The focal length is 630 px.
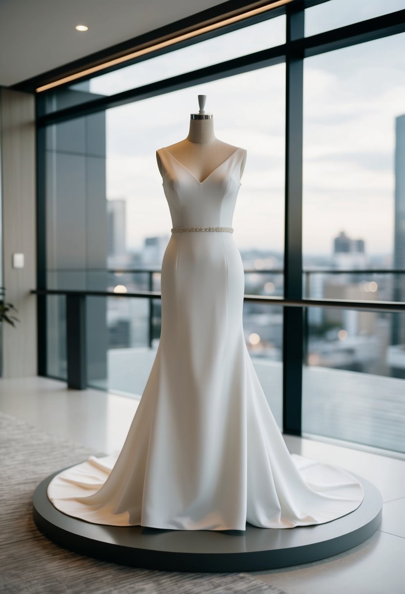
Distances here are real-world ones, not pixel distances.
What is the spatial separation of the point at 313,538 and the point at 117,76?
437cm

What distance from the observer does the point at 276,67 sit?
461 centimetres

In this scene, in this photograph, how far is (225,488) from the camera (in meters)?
2.40

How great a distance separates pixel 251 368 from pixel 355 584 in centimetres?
90

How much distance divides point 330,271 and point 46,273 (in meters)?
2.86

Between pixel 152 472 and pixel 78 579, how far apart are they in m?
0.45

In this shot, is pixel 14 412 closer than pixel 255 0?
No

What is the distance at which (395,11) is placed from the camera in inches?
137

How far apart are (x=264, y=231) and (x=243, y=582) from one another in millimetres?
4434

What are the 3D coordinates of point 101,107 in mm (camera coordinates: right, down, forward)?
(-898, -1693, 5617)

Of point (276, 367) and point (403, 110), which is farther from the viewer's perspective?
point (403, 110)

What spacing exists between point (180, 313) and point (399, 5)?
227 cm

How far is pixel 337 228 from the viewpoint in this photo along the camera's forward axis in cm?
651

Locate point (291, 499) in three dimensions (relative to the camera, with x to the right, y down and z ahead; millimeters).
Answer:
(351, 796, 2471)

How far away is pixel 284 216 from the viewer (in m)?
4.10

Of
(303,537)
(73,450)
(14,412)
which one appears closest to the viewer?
(303,537)

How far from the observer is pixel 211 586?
2031mm

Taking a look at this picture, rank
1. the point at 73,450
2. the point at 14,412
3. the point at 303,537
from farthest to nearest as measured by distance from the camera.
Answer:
the point at 14,412 > the point at 73,450 > the point at 303,537

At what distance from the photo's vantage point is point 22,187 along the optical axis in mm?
6375

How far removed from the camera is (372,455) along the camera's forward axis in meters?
3.59

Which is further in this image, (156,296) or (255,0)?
(156,296)

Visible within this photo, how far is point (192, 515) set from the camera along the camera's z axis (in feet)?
7.83

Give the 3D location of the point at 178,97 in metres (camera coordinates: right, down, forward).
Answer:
(-0.21, -1.75, 5.51)
